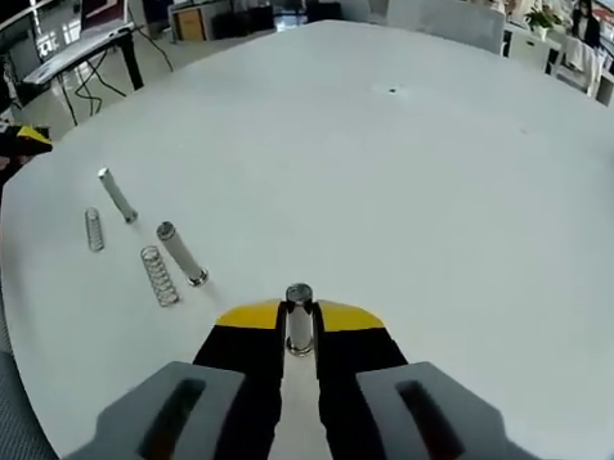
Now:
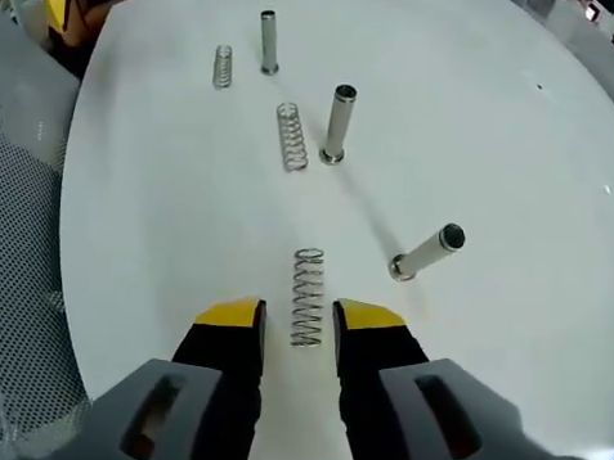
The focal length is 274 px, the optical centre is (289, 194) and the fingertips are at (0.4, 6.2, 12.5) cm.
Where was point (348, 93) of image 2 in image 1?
[168, 230]
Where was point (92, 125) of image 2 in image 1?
[19, 320]
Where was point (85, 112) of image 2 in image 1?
[12, 306]
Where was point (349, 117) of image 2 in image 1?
[184, 246]
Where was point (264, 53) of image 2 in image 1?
[118, 207]
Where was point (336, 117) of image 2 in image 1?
[172, 251]
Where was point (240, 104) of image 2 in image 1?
[114, 260]
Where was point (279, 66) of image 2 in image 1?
[137, 211]
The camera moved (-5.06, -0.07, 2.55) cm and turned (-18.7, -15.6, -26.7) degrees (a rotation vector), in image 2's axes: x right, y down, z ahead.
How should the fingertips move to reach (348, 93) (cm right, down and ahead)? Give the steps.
Same point in image 1: (168, 230)
Lens distortion: too large to triangulate
Estimated depth ≈ 13.2 cm
Right of the camera ≈ 3.0 cm
Down from the camera ≈ -5.2 cm
From the fingertips = (right, down, depth) − fingertips = (3.0, -5.2, 13.2) − (0.4, 6.2, 12.5) = (2.6, -11.4, 0.7) cm
Between the fingers? no
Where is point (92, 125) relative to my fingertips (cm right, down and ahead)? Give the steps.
Same point in image 1: (19, 320)
Lens distortion: too large to triangulate
Estimated depth ≈ 19.6 cm
Right of the camera ≈ -18.1 cm
Down from the camera ≈ -6.3 cm
From the fingertips = (right, down, depth) − fingertips = (-18.1, -6.3, 19.6) − (0.4, 6.2, 12.5) = (-18.5, -12.5, 7.1) cm
Between the fingers? no
